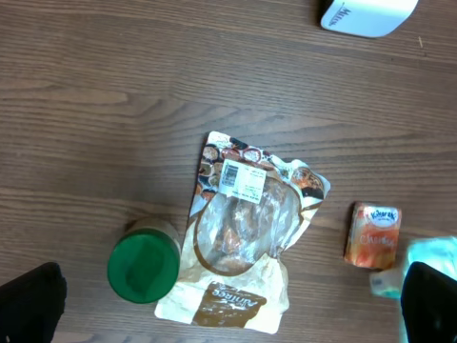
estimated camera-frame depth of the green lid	28.3 cm
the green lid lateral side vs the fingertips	left
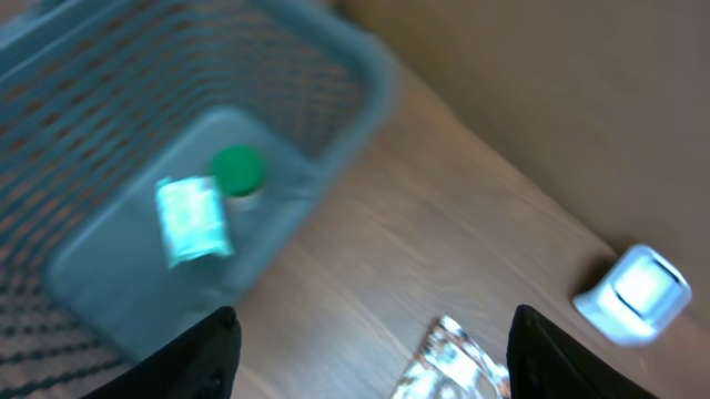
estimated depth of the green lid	46.2 cm
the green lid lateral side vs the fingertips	left
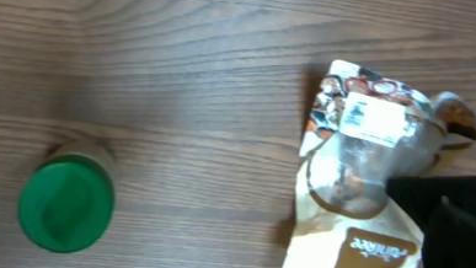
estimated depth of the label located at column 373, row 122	36.5 cm
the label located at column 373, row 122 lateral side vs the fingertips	right
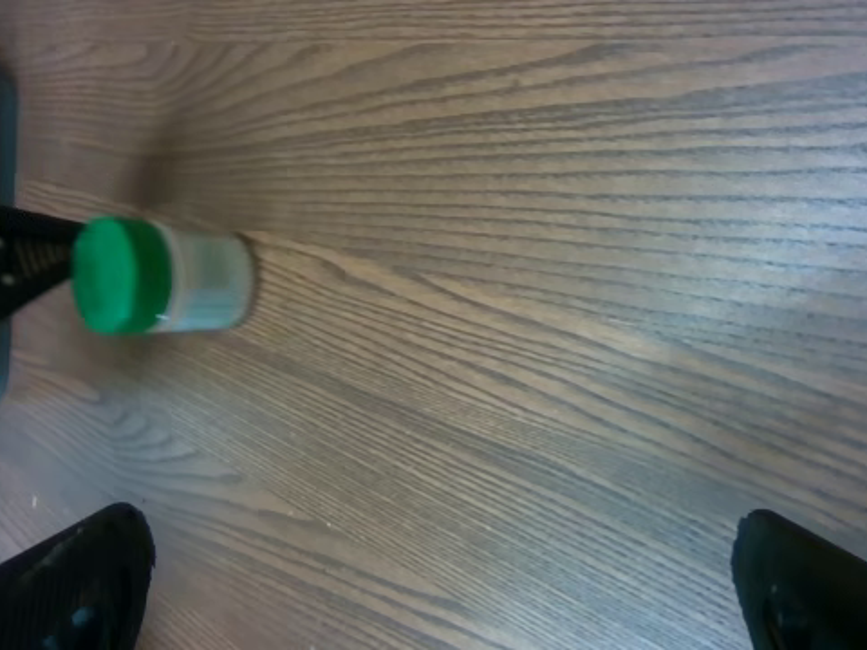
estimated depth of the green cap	31.7 cm
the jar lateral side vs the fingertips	left
